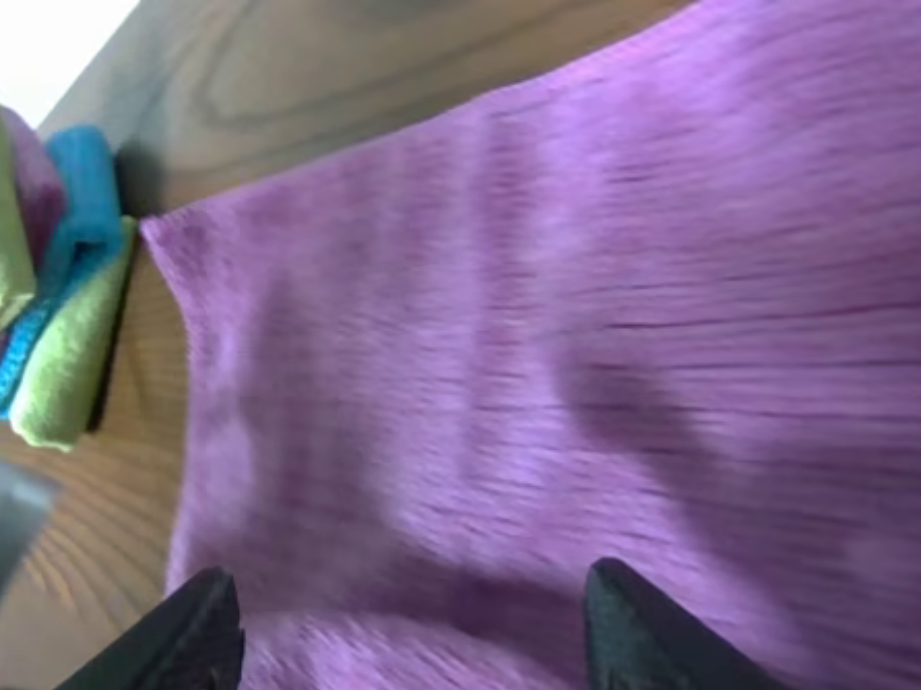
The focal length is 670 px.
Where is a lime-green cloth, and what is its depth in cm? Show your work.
Pixel: (67, 362)
Edge pixels: (51, 321), (109, 340)
Apparent size = √((109 - 51)² + (340 - 321)²) = 61 px
True size ≈ 3.0 cm
Depth = focal length · true size / apparent size = 670 · 3.0 / 61 = 33.0 cm
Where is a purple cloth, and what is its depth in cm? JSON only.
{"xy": [637, 321], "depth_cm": 12.8}
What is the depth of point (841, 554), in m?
0.10
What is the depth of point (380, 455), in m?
0.18
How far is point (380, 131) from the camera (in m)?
0.20
